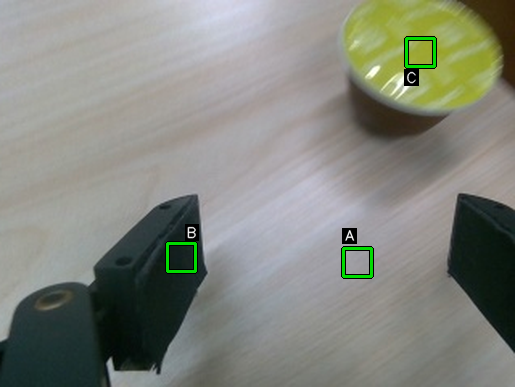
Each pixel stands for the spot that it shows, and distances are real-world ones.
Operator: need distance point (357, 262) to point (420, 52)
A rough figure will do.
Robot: 3in
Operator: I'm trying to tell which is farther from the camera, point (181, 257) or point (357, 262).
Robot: point (357, 262)
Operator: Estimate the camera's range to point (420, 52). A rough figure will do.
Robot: 4in
